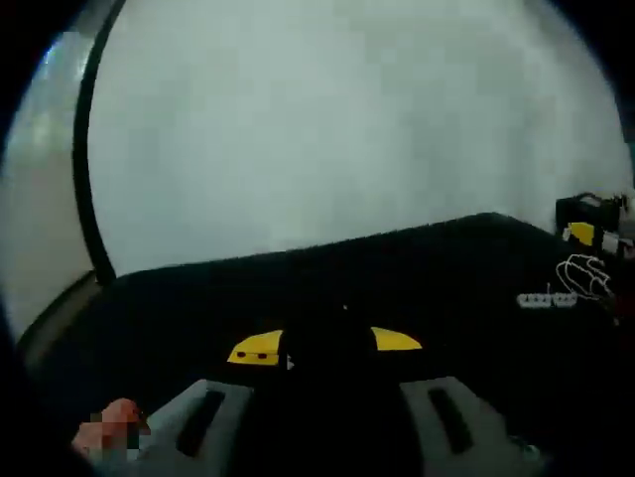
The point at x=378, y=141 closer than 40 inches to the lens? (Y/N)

Y

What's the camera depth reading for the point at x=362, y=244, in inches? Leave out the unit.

17.0

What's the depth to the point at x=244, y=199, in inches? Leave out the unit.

16.6

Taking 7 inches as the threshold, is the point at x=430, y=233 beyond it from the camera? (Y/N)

Y

